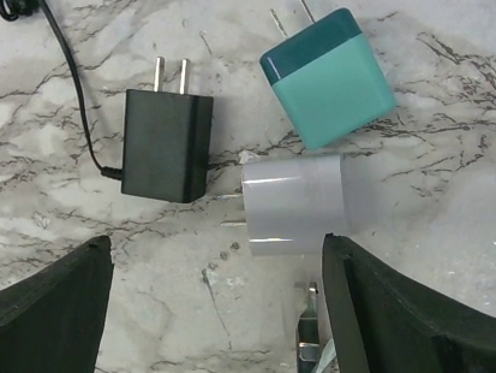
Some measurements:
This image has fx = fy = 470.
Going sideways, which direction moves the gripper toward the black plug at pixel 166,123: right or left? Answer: left
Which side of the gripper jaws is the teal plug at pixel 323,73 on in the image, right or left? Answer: right
